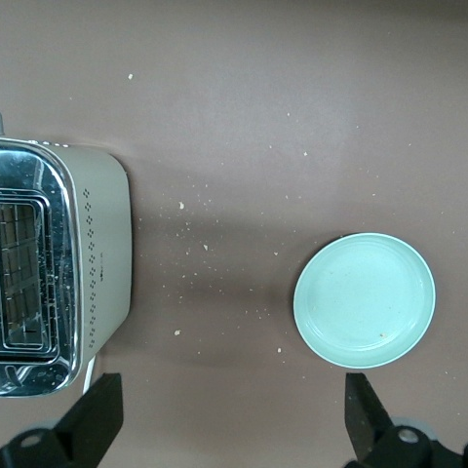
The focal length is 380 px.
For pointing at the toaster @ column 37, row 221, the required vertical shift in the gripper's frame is up.
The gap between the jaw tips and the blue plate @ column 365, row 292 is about 41 cm.
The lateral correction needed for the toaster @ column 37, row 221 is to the left.
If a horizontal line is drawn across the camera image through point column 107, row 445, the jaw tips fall above it.
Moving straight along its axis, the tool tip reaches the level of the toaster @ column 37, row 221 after 18 cm.
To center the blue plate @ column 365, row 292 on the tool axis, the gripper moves 16 cm to the right and 5 cm down.
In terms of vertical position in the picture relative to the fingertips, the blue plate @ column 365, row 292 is further up.
